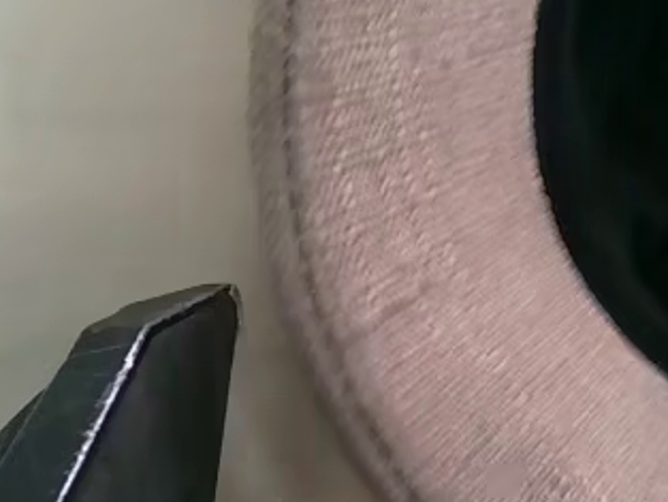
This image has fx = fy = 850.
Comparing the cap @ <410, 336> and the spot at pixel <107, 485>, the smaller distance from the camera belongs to the spot at pixel <107, 485>.
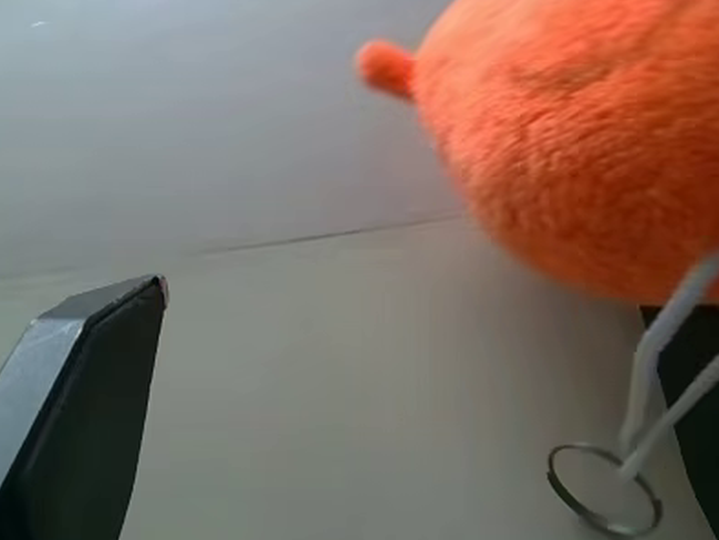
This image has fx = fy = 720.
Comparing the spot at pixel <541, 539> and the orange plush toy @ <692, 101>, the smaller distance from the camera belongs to the orange plush toy @ <692, 101>.
